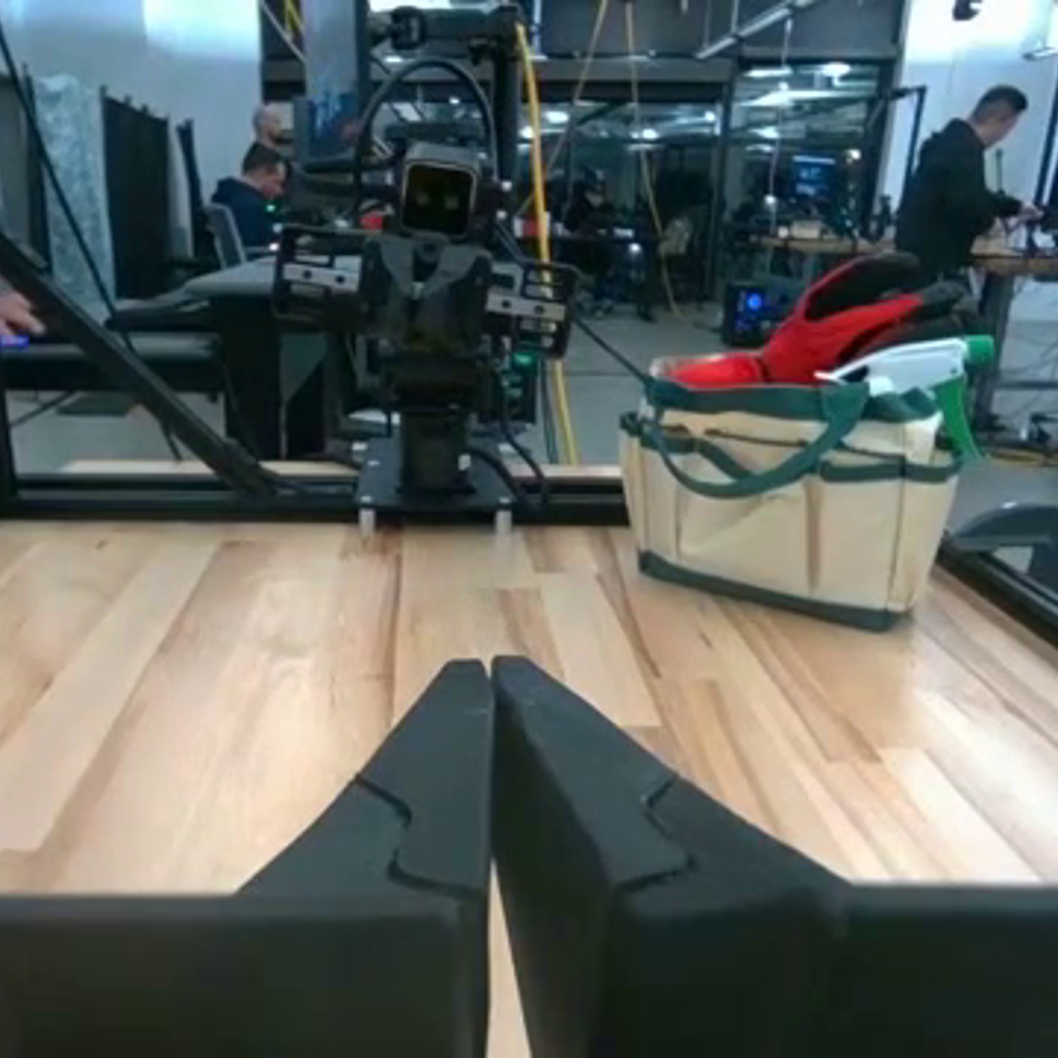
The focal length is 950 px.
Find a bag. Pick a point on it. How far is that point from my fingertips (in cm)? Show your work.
Where the fingertips would meet: pixel (489, 696), depth ≈ 10.9 cm
Bag: pixel (789, 480), depth ≈ 55.9 cm
Forward = object depth − fingertip depth = 55.9 − 10.9 = 45.0 cm
Right of the fingertips ≈ 22.0 cm
Down from the fingertips ≈ -5.0 cm
Straight-line distance = √(forward² + right² + down²) = √(45.0² + 22.0² + (-5.0)²) = 50.3 cm
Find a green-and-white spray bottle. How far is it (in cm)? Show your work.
Location: (924, 365)
Opposite edges: (821, 373), (964, 394)
Size in the image = √((964 − 821)² + (394 − 373)²) = 145 px
Real size ≈ 8.1 cm
Depth = focal length × real size ÷ size in the image = 950 × 8.1 ÷ 145 = 53.1 cm
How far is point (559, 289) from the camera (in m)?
0.584
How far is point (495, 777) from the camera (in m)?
0.078
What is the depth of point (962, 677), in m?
0.520
